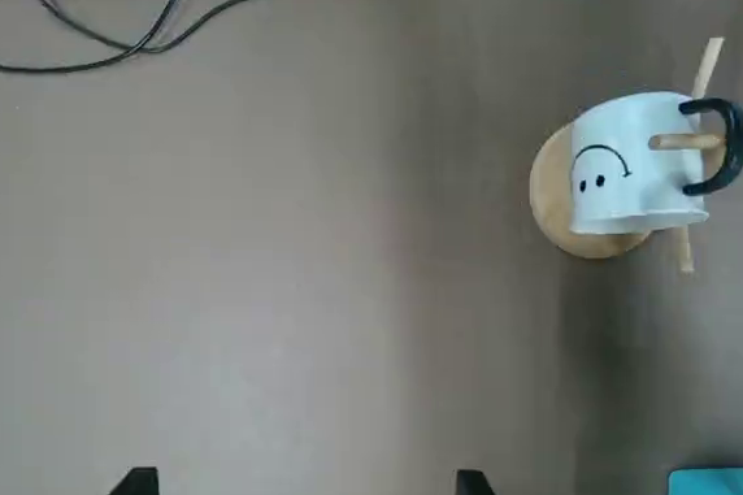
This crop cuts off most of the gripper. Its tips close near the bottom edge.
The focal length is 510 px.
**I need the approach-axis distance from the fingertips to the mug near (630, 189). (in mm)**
Approx. 219 mm.

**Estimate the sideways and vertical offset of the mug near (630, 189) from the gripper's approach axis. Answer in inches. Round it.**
To line the gripper up with the mug near (630, 189) in its own frame, it should move 8 in to the right and 4 in up.

